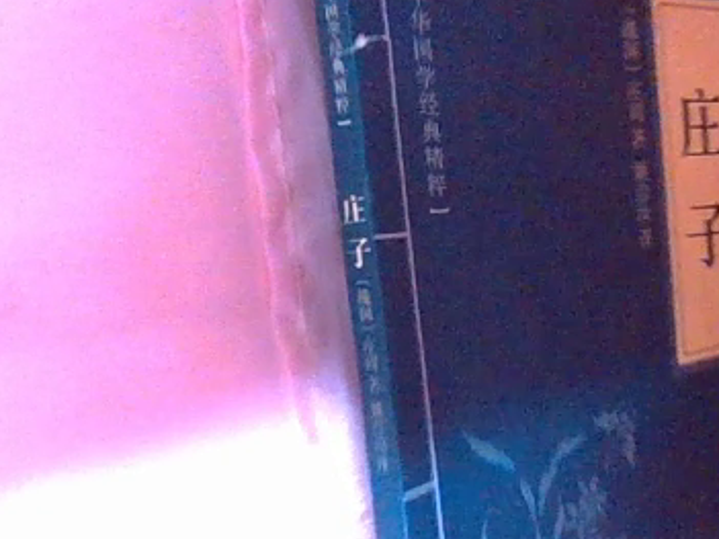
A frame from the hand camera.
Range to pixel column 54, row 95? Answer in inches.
About 7.4 in.
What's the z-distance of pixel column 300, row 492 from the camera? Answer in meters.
About 0.204 m.
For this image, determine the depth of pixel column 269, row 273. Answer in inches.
About 8.2 in.
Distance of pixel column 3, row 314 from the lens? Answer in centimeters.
About 17.5 cm.
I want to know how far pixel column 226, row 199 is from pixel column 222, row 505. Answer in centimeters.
About 7.5 cm.
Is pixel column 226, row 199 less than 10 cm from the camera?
No.
